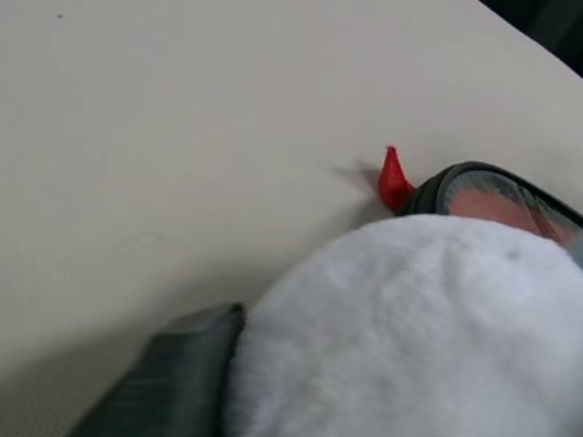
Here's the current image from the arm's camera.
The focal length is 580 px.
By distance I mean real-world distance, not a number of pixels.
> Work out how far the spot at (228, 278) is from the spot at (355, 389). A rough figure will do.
3 in.
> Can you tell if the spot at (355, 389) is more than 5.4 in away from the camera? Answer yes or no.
No.
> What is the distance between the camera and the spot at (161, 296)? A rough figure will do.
5 in.
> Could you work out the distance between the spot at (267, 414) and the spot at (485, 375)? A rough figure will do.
1 in.
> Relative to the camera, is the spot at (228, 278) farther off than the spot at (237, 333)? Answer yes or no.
Yes.
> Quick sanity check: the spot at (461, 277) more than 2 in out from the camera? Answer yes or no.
Yes.
